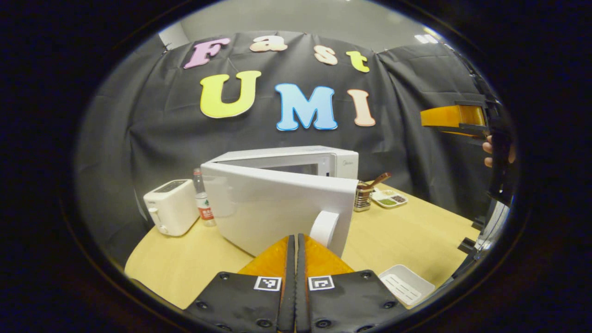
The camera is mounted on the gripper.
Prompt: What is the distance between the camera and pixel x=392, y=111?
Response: 89.2cm

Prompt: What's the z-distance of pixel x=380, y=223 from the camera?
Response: 44.1cm

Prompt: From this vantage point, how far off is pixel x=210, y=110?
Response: 62.4cm

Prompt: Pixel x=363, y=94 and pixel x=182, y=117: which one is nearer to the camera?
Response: Pixel x=182, y=117

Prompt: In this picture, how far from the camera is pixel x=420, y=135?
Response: 78.8cm

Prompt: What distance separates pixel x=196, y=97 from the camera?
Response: 57.9cm

